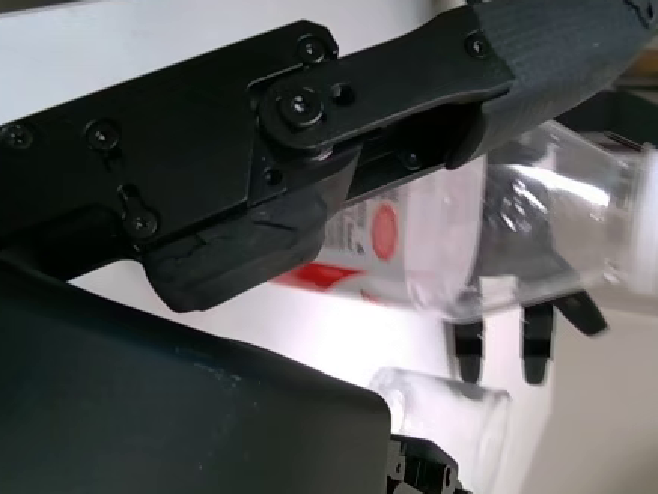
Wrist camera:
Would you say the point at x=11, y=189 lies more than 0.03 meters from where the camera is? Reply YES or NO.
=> YES
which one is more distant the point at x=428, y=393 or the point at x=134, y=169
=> the point at x=428, y=393
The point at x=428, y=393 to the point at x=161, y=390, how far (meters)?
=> 0.340 meters
